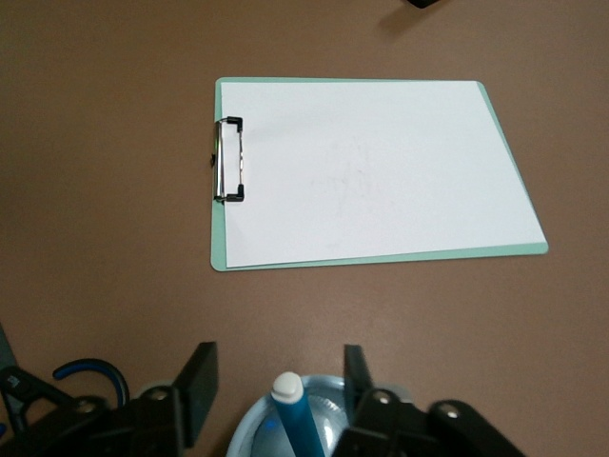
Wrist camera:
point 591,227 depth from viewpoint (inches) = 14.1
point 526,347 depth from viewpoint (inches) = 11.8
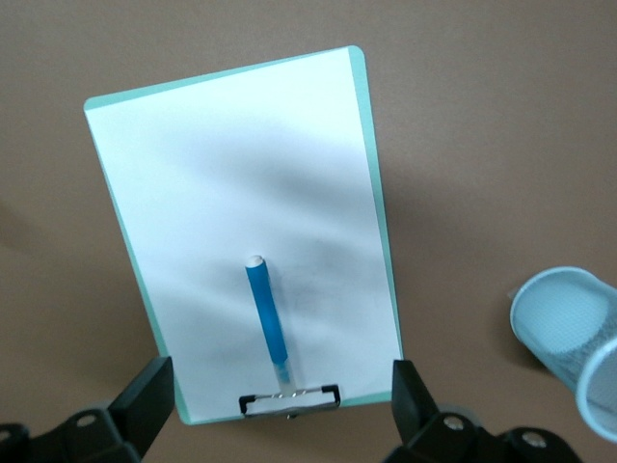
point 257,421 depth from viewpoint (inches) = 14.4
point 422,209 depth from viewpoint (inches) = 12.1
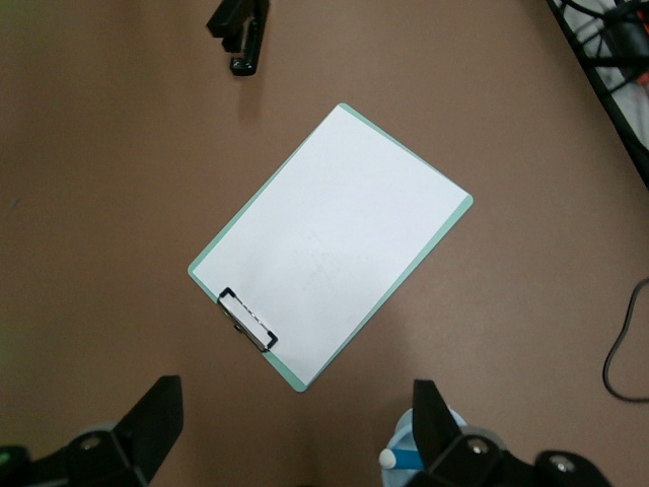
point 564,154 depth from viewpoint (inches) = 17.9
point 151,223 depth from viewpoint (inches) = 21.7
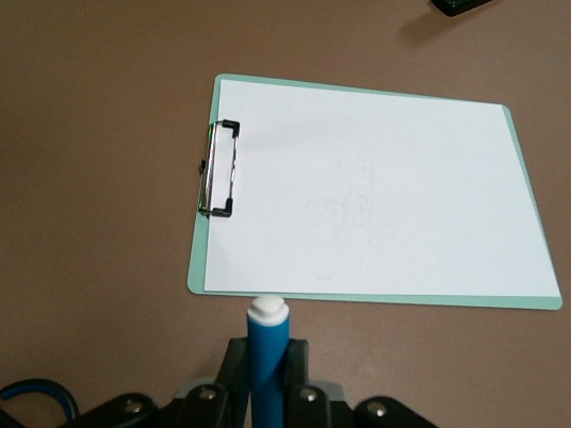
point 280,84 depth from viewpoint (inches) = 16.2
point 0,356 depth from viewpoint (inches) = 10.9
